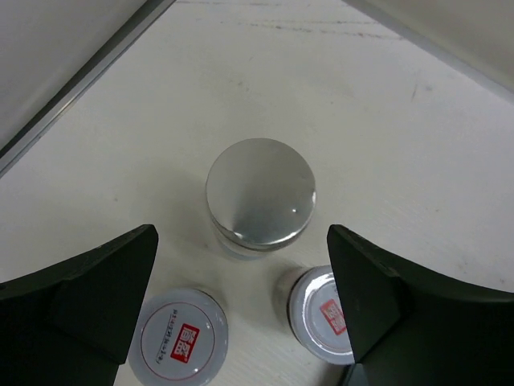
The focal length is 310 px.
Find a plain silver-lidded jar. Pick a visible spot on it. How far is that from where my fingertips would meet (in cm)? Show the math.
Where the fingertips would meet: pixel (241, 232), depth ≈ 14.9 cm
Plain silver-lidded jar: pixel (261, 185), depth ≈ 16.0 cm
Forward = object depth − fingertip depth = 16.0 − 14.9 = 1.1 cm
Right of the fingertips ≈ 1.0 cm
Down from the fingertips ≈ -2.3 cm
Total distance = √(forward² + right² + down²) = √(1.1² + 1.0² + (-2.3)²) = 2.7 cm
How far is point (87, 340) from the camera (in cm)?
9.0
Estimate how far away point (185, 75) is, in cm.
34.1
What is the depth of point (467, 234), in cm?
32.0
